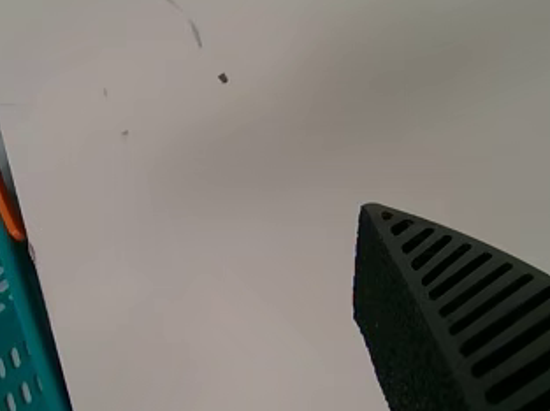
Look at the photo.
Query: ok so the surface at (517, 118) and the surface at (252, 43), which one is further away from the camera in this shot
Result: The surface at (252, 43)
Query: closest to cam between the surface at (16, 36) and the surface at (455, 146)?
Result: The surface at (455, 146)
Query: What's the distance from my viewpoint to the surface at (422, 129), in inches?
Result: About 11.4 inches
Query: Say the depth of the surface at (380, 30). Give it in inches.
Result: About 12.4 inches
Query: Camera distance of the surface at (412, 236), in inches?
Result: About 4.8 inches
